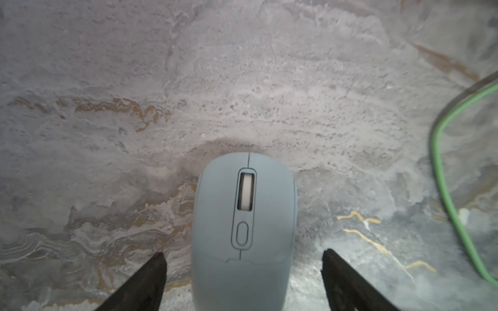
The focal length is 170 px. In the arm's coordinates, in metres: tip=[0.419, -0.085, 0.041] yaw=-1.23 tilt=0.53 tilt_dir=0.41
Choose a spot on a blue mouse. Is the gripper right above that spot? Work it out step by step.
Blue mouse: at (244, 228)
Spot straight below the gripper: (246, 241)
Error right in the picture ≈ 0.000 m
Error up in the picture ≈ 0.019 m
Picture right, in the arm's axes = (cos(yaw), sin(yaw)) = (cos(-1.23), sin(-1.23)) = (0.334, -0.942)
Picture up, in the arm's axes = (-sin(yaw), cos(yaw)) = (0.942, 0.334)
Move = error right × picture right + error up × picture up = 0.000 × (0.334, -0.942) + 0.019 × (0.942, 0.334) = (0.018, 0.006) m
Target = tip + move = (0.419, -0.085) + (0.018, 0.006) = (0.437, -0.079) m
Distance to move = √(0.018² + 0.006²) = 0.019 m
Lined up (within 0.02 m)? 0.019 < 0.02, so yes
